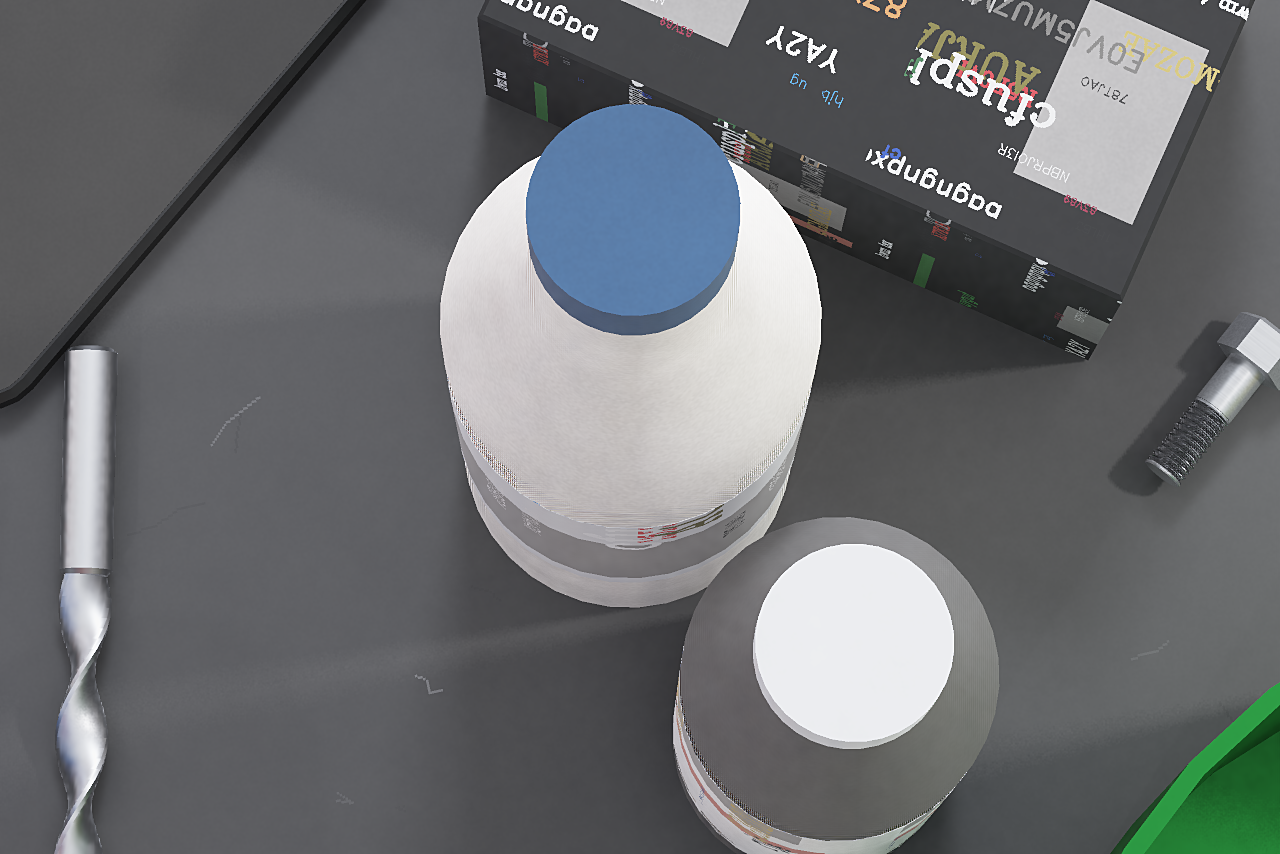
The bottle at (832,690) is how far from the camera in inches? Roughly is fine. -> The picture puts the bottle at (832,690) at a depth of 31 in.
is the camera less than 70 in away from the spot at pixel (839,298) -> yes
In this photo, does the bolt at (1221,395) lie less than 20 in from the point the shot was taken from? -> no
Could you work out the distance between the spot at pixel (839,298) and the spot at pixel (1187,121) in inches? Roughly is fine. -> Taking depth into account, the spot at pixel (839,298) and the spot at pixel (1187,121) are 4 in apart.
Between the bolt at (1221,395) and the spot at pixel (97,530), how far is it in inches? Roughly is fine. -> The distance of the spot at pixel (97,530) from the bolt at (1221,395) is about 8 in.
Estimate how far the spot at pixel (809,572) lies from the spot at pixel (1217,791) in the physical scene. I need it in inches. Roughly is fine. -> The straight-line distance between the spot at pixel (1217,791) and the spot at pixel (809,572) is 7 in.
How far is the spot at pixel (1187,121) from me, looking through this camera in inches? Roughly is fine. -> The picture puts the spot at pixel (1187,121) at a depth of 35 in.
